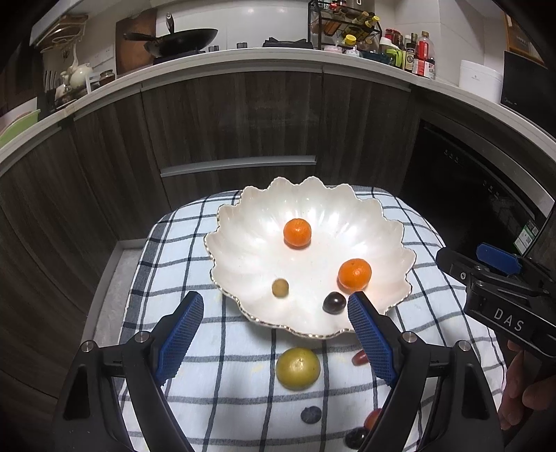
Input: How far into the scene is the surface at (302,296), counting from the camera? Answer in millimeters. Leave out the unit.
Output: 278
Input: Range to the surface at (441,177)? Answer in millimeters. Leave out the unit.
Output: 548
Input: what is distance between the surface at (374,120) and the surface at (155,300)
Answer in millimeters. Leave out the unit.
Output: 829
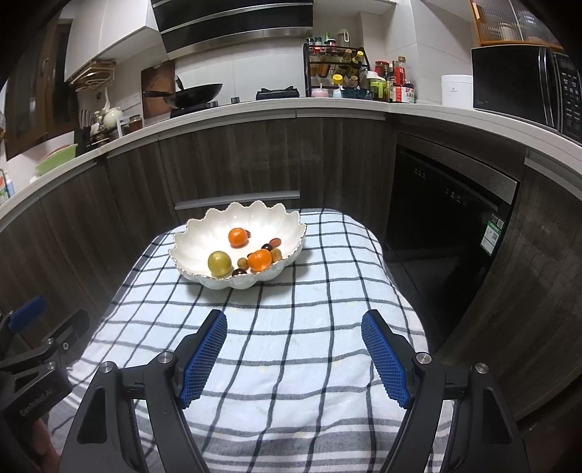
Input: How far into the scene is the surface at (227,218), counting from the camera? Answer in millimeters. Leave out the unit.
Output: 545
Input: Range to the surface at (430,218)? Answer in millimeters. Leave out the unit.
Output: 612
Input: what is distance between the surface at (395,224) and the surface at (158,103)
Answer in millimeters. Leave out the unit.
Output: 1595
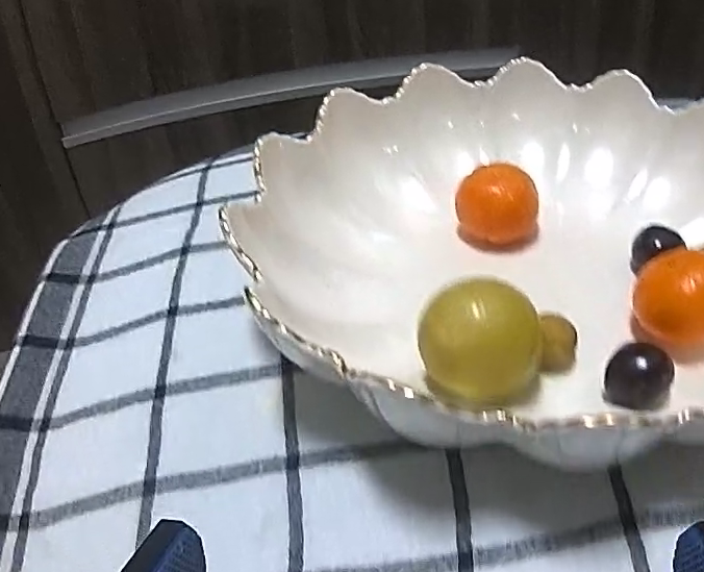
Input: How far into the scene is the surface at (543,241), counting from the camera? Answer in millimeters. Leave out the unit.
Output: 333
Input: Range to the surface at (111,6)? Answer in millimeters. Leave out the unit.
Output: 664
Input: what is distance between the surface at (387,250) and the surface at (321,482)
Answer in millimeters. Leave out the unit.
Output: 142
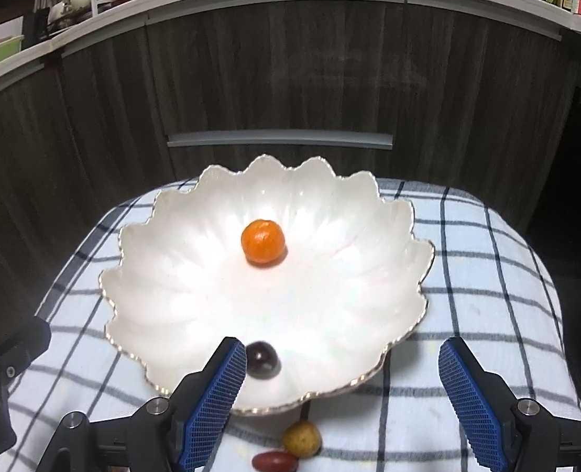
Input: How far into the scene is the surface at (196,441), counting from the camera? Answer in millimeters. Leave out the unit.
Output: 69
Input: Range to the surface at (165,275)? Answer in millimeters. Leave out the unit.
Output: 312
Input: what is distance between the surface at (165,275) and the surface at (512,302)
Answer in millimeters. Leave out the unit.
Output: 348
